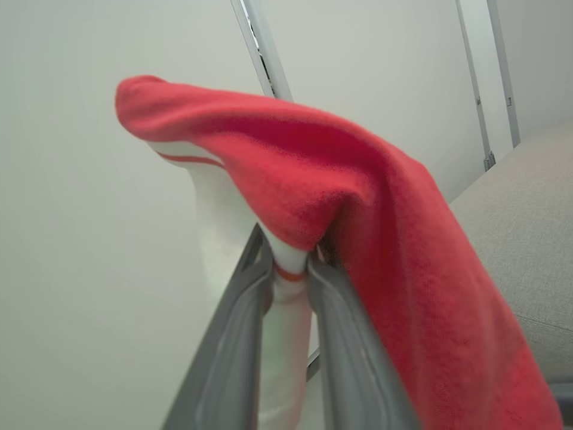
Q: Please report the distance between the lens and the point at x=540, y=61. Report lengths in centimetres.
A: Approx. 94.0 centimetres.
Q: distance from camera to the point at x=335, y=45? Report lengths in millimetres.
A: Approx. 796 millimetres.
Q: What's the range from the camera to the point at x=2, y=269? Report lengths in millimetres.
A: Approx. 453 millimetres.
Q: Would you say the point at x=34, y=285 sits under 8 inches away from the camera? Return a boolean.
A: False
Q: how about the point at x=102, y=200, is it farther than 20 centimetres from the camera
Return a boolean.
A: True
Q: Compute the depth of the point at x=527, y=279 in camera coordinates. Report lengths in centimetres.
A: Approx. 40.1 centimetres.
